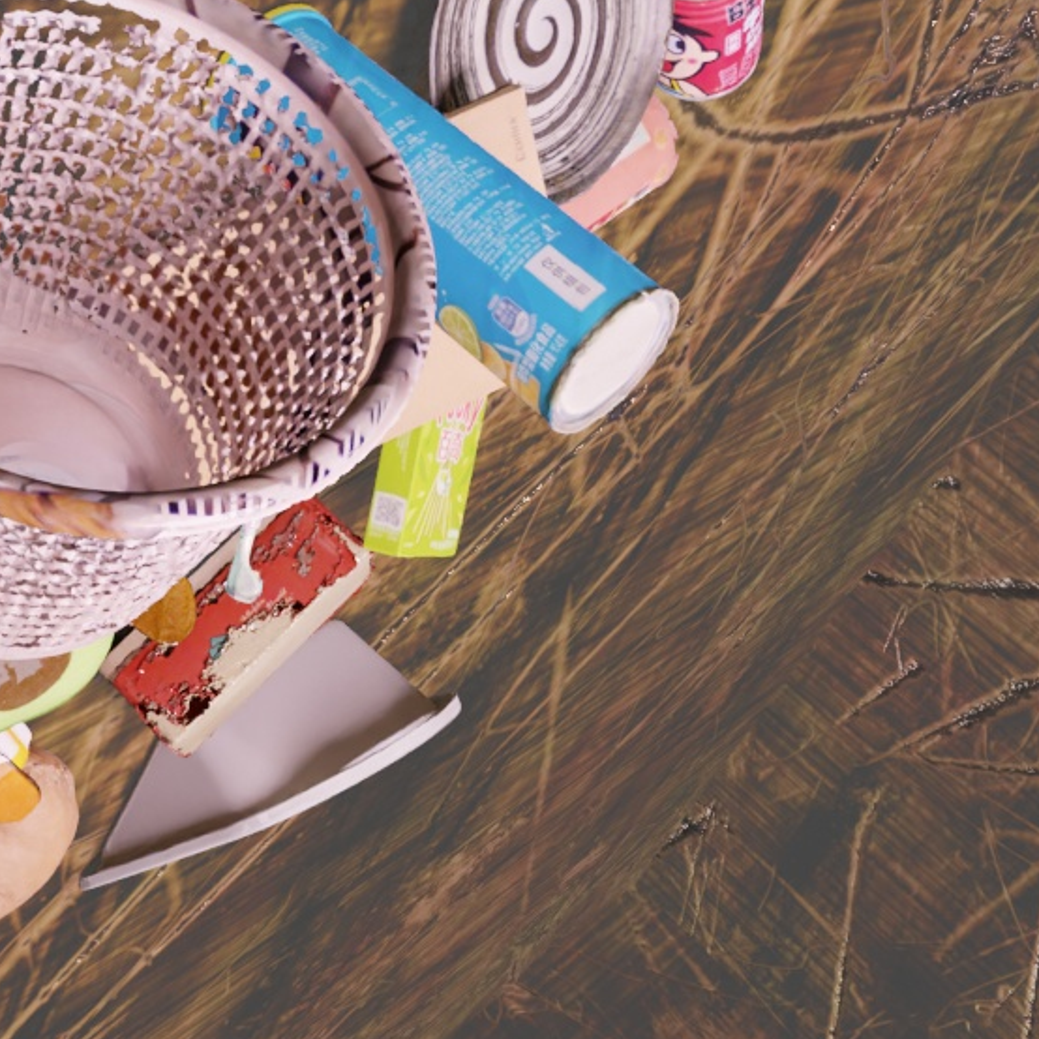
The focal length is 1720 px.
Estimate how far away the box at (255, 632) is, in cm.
103.0
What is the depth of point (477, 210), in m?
0.67
